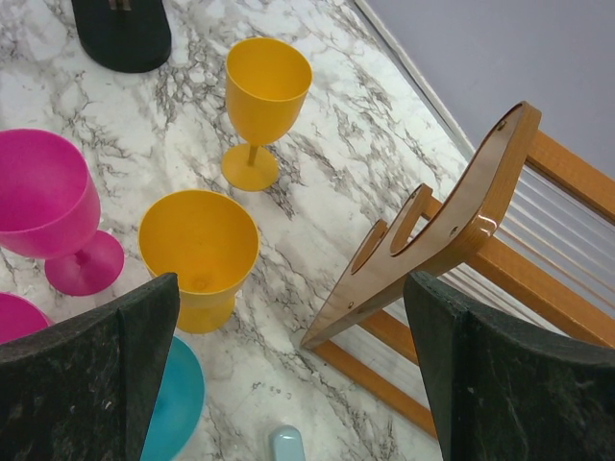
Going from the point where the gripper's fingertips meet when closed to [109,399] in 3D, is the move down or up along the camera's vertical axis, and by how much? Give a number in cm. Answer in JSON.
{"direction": "down", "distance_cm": 2.4}

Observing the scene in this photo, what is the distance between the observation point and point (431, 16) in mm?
629

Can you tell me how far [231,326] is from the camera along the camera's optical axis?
41.0 cm

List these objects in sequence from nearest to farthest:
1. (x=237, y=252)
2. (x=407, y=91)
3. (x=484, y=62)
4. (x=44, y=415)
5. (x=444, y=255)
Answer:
1. (x=44, y=415)
2. (x=444, y=255)
3. (x=237, y=252)
4. (x=484, y=62)
5. (x=407, y=91)

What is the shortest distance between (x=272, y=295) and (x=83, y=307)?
0.20 m

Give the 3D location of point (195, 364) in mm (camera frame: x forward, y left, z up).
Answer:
(246, 74, -86)

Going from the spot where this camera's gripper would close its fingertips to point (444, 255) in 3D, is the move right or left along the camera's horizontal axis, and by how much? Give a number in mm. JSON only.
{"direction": "right", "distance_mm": 68}

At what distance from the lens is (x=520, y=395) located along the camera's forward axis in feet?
0.23

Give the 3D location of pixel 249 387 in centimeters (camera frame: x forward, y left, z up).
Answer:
(39.0, 6.2, -16.1)

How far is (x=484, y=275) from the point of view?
16.7 centimetres

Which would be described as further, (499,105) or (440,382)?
(499,105)

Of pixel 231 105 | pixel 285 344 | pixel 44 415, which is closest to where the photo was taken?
pixel 44 415

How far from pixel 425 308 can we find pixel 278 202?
37.9 centimetres

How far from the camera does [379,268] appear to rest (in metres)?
0.28

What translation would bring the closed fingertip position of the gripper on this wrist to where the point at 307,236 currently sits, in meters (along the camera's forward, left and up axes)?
(0.332, -0.004, 0.013)

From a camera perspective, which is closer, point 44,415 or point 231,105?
point 44,415

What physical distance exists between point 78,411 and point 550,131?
0.63m

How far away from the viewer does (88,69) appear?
1.645 feet

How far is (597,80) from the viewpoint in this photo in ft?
1.53

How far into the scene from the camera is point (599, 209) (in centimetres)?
20.7

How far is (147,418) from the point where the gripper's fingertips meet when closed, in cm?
6.7

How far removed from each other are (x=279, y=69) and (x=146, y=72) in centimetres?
24.0

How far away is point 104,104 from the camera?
0.48 metres

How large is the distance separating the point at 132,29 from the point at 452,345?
1.978ft

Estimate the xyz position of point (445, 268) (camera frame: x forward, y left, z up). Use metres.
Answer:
(0.176, -0.063, -0.017)

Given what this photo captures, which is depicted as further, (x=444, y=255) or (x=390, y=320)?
(x=390, y=320)

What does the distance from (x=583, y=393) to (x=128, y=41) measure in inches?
24.24
